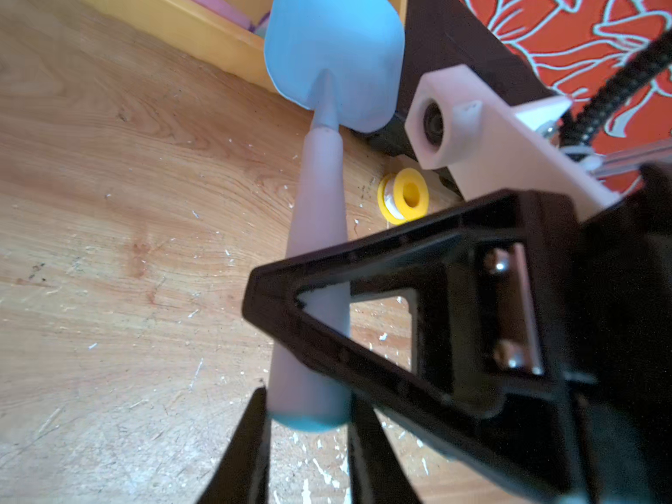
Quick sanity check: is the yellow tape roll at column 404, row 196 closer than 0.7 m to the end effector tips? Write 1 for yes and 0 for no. 1
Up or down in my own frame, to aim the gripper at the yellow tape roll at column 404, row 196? down
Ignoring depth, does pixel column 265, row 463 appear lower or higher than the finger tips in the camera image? lower
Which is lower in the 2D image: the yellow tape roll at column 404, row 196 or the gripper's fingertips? the gripper's fingertips
